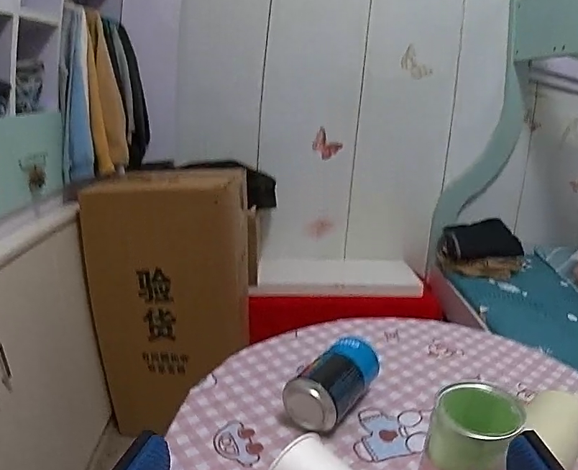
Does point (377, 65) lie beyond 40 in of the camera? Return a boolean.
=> true
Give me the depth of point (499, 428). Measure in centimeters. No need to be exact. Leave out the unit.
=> 26
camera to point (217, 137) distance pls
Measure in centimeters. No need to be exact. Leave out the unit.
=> 177
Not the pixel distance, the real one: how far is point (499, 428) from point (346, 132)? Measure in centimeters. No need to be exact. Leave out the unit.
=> 161
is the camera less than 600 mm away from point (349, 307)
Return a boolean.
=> false
